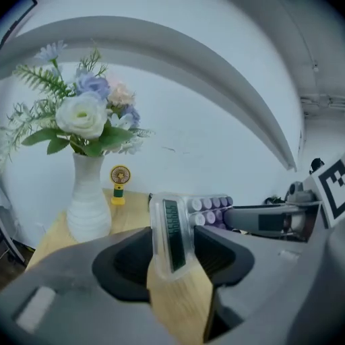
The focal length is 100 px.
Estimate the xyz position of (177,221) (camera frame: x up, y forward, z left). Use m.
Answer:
(-0.054, 0.106, -0.006)

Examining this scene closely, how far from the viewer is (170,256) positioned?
87mm

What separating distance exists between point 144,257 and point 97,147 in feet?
0.431

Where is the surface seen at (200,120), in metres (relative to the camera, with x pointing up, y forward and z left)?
(0.278, 0.498, -0.149)

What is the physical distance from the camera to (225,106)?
0.526 meters

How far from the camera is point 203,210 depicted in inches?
4.88

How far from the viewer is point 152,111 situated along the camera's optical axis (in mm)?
409

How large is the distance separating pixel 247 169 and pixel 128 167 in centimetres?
89.5

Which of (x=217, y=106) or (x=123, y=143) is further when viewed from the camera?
(x=217, y=106)

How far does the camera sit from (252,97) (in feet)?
1.513

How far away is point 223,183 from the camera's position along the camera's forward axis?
0.688m

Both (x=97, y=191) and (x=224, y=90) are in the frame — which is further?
(x=224, y=90)

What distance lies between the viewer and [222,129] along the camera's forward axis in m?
0.562

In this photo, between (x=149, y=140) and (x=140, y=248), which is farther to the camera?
(x=149, y=140)

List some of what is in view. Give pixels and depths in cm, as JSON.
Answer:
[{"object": "small yellow fan", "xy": [120, 183], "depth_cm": 34.6}]

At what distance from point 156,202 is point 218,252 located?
0.243ft

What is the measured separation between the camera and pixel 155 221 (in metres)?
0.098

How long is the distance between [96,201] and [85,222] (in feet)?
0.144
